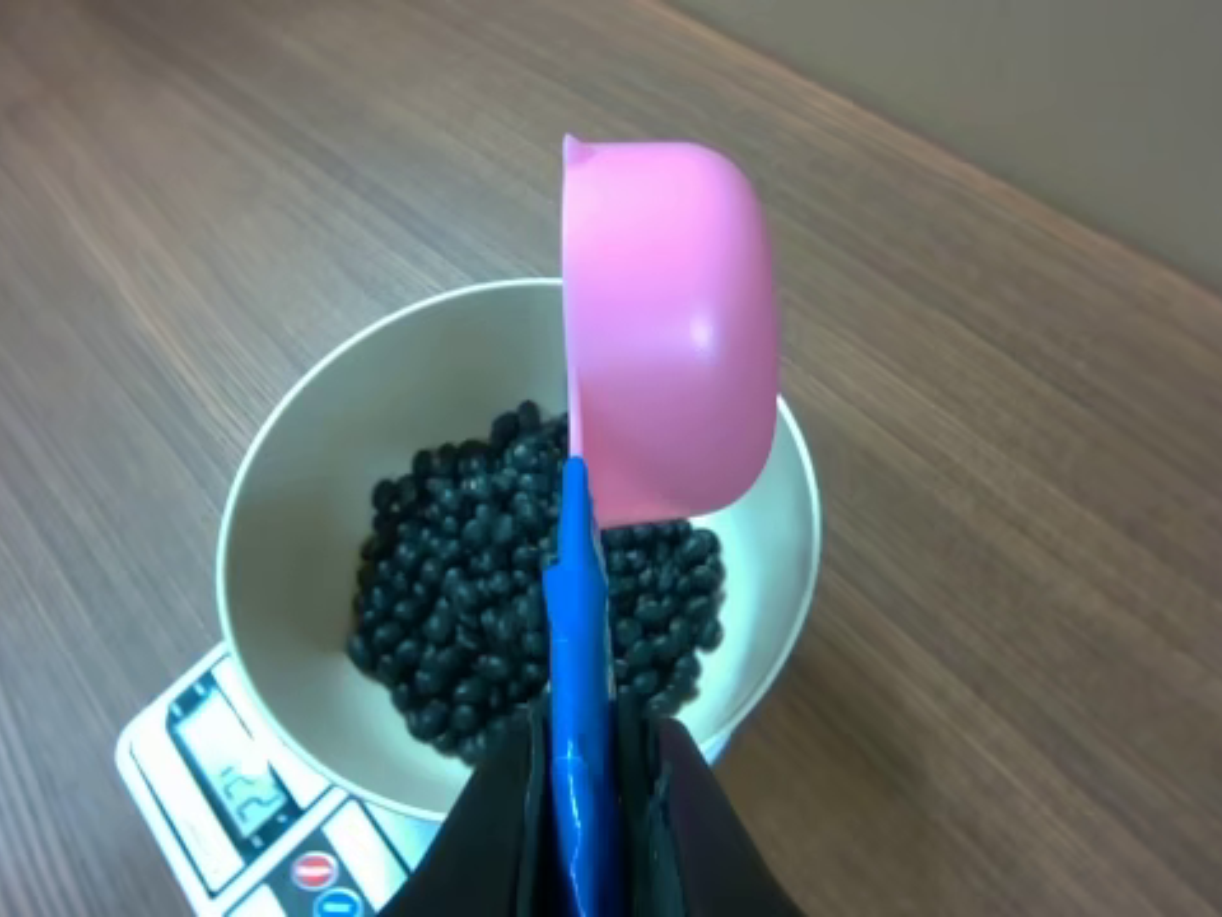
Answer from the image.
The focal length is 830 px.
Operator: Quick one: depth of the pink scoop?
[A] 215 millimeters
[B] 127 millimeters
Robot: [B]
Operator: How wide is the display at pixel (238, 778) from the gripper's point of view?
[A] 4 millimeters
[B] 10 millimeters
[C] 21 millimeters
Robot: [C]
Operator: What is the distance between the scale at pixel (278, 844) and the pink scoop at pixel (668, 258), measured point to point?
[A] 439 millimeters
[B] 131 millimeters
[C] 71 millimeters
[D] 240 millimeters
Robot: [D]
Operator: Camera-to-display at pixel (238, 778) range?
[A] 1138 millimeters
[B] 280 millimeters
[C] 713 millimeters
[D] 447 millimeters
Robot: [B]
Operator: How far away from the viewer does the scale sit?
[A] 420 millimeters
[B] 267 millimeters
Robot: [B]
